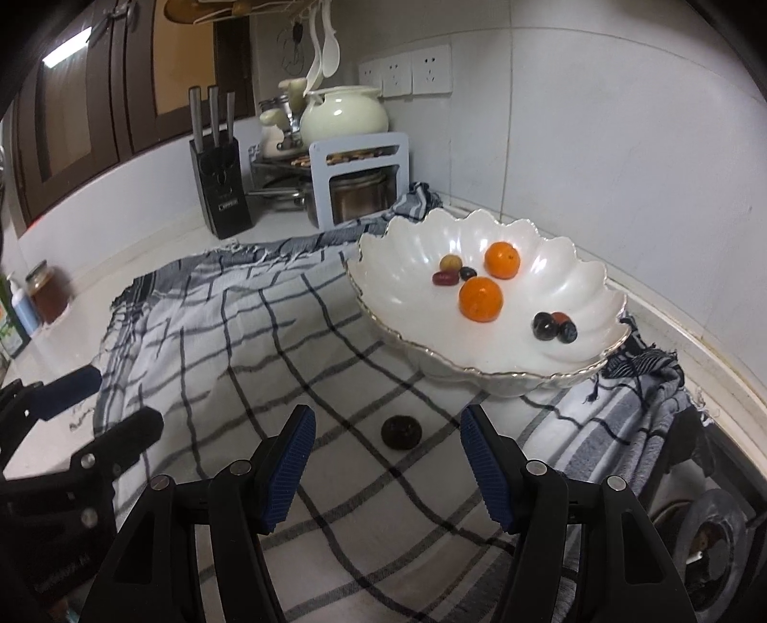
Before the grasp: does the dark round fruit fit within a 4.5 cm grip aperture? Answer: Yes.
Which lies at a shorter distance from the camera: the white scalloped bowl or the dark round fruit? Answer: The dark round fruit.
